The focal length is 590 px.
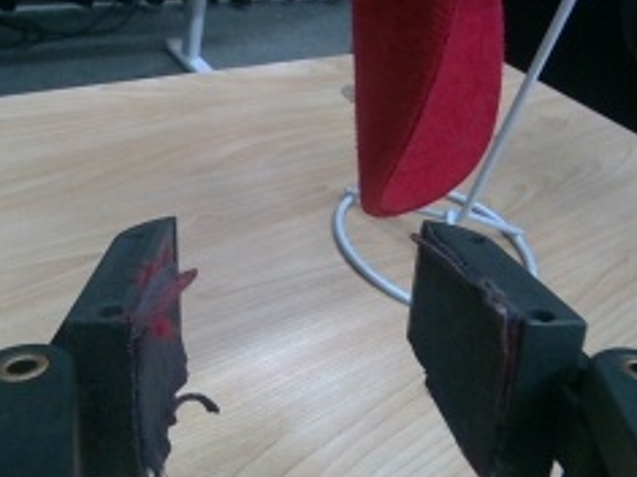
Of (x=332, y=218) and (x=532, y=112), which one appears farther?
(x=532, y=112)

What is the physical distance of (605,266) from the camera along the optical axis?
1.442 feet

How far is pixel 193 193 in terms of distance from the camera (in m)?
0.391

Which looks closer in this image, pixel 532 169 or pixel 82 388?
pixel 82 388

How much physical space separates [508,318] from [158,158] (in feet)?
1.209

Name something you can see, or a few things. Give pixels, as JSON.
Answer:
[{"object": "red brim", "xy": [429, 58]}]

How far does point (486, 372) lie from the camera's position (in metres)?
0.083

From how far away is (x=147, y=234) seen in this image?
9.9 centimetres

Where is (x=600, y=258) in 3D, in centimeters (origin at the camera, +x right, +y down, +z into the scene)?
(19.8, 1.5, 44.6)

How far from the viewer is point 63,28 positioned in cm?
194.5

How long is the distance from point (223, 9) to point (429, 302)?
2554 mm

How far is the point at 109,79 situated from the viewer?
1.739 m

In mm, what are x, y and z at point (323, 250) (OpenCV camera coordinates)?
(2, 8, 376)

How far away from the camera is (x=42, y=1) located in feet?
6.663

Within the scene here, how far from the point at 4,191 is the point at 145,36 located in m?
1.874

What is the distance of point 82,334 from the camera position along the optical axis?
2.82 inches

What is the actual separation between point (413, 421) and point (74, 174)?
0.849 feet
